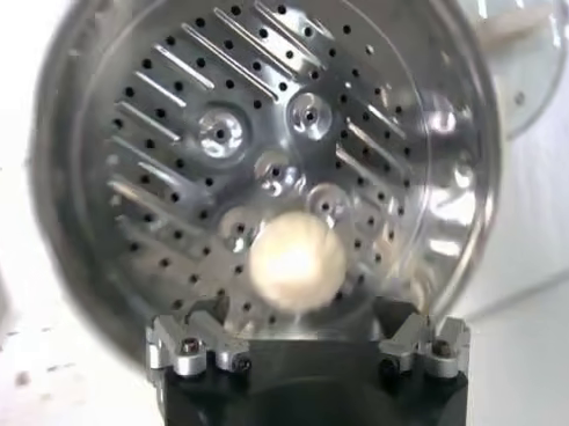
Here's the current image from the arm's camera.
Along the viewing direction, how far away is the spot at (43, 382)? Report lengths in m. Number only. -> 0.404
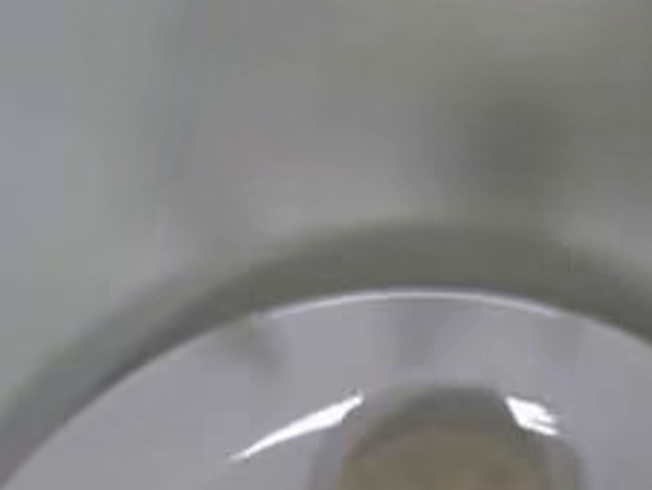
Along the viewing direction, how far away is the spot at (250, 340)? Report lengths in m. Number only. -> 0.288
